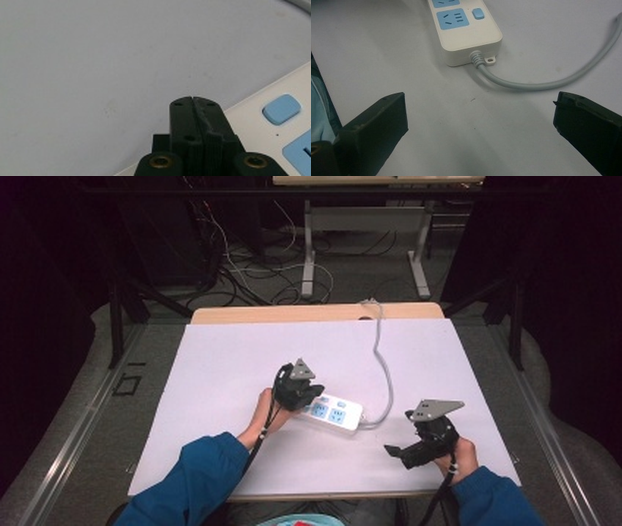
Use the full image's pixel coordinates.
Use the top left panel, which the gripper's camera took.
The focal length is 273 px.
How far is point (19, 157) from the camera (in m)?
0.155
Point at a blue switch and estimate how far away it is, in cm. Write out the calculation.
Position in the image: (281, 107)
Edge pixels: (274, 99), (288, 119)
Apparent size = sqrt((288 - 274)^2 + (119 - 99)^2) = 24 px
Physical size: about 1.2 cm
Distance from the camera = focal length * physical size / apparent size = 273 * 1.2 / 24 = 13.6 cm
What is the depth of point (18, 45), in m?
0.200
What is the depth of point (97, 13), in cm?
21.6
